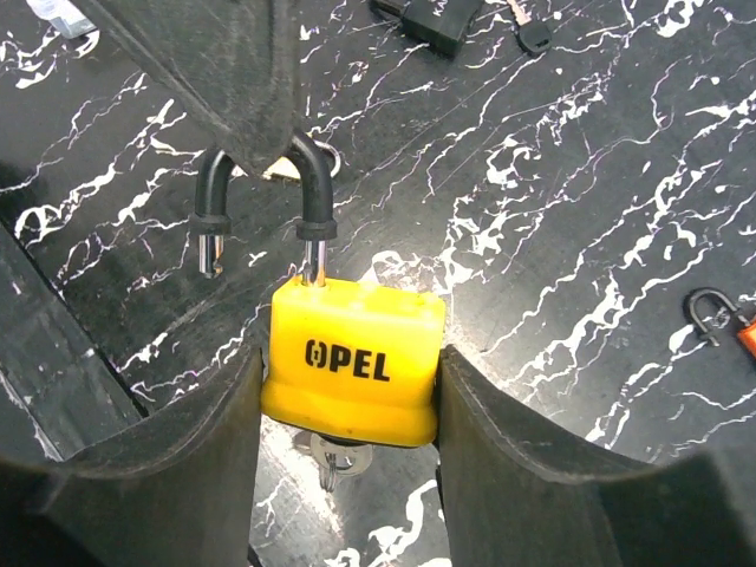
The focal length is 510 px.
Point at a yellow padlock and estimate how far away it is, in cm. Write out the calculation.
Location: (356, 331)
Opposite edges: (270, 351), (435, 370)
Apparent size = √((435 − 270)² + (370 − 351)²) = 166 px
Actual size ≈ 4.1 cm
Distance = focal length × actual size / apparent size = 510 × 4.1 / 166 = 12.6 cm
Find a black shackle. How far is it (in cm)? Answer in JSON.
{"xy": [318, 225], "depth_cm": 12.9}
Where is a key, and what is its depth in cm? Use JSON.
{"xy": [533, 34], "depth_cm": 41.0}
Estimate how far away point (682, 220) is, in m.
0.391
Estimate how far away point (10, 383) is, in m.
0.373
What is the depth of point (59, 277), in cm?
38.3
